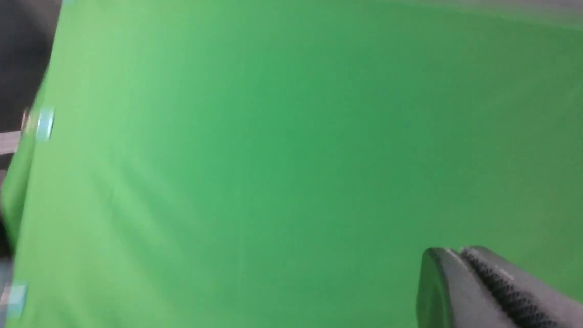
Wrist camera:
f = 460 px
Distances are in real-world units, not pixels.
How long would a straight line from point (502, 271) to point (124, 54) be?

50.0cm

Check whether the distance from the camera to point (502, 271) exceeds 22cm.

no

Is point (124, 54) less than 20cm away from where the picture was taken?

no

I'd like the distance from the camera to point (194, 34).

52.1cm

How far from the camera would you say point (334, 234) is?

48.0cm

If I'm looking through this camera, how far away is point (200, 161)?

49.0cm

